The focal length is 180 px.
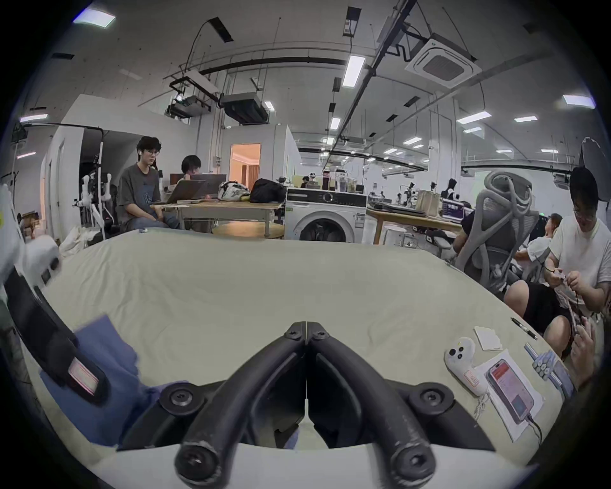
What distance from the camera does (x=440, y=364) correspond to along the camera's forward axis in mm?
229

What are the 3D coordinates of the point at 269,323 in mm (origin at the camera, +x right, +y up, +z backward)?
(-74, -163, -347)

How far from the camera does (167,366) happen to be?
0.193 meters

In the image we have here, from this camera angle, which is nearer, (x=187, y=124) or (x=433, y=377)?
(x=433, y=377)

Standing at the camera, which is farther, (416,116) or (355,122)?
(355,122)

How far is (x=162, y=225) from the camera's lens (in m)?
1.232

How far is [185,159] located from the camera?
4.613ft

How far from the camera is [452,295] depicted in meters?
0.467

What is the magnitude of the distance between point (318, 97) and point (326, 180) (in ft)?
22.800

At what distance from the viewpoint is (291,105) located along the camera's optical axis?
6238mm

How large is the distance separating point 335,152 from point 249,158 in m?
3.749

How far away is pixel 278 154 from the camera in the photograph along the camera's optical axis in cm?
559.4

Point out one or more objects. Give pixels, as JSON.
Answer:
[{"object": "phone", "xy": [511, 389]}]

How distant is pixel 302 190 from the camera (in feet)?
4.024

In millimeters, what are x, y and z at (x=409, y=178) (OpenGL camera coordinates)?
(4566, 2889, -6750)

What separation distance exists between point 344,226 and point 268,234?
56.6cm

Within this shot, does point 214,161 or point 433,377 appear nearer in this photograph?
point 433,377

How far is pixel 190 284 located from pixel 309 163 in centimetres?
817.5
